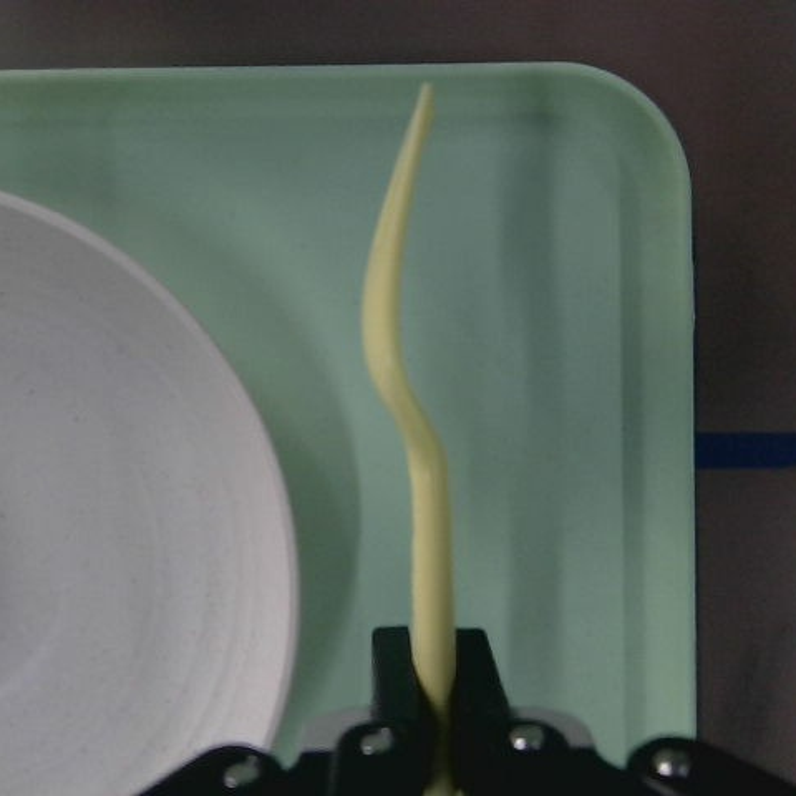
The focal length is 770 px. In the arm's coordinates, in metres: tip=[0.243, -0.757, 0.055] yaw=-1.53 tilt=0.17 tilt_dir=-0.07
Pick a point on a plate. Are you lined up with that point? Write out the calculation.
Plate: at (88, 499)
Where the gripper would land: (415, 628)
Error right in the picture: about -0.085 m
Error up in the picture: about 0.036 m
Picture right, in the arm's axes = (cos(yaw), sin(yaw)) = (cos(-1.53), sin(-1.53)) = (0.041, -0.999)
Picture up, in the arm's axes = (-sin(yaw), cos(yaw)) = (0.999, 0.041)
Move = error right * picture right + error up * picture up = -0.085 * (0.041, -0.999) + 0.036 * (0.999, 0.041) = (0.032, 0.086) m
Target = tip + move = (0.243, -0.757) + (0.032, 0.086) = (0.275, -0.671) m
Distance to move = sqrt(0.032^2 + 0.086^2) = 0.092 m
Lined up (within 0.02 m)? 0.092 >= 0.02, so no
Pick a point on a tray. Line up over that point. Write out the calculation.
Tray: at (567, 330)
Where the gripper would land: (415, 628)
Error right in the picture: about 0.042 m
Error up in the picture: about 0.078 m
Picture right, in the arm's axes = (cos(yaw), sin(yaw)) = (cos(-1.53), sin(-1.53)) = (0.041, -0.999)
Picture up, in the arm's axes = (-sin(yaw), cos(yaw)) = (0.999, 0.041)
Move = error right * picture right + error up * picture up = 0.042 * (0.041, -0.999) + 0.078 * (0.999, 0.041) = (0.080, -0.039) m
Target = tip + move = (0.243, -0.757) + (0.080, -0.039) = (0.323, -0.796) m
Distance to move = sqrt(0.080^2 + (-0.039)^2) = 0.089 m
Lined up before the move (within 0.02 m)? 0.089 >= 0.02, so no
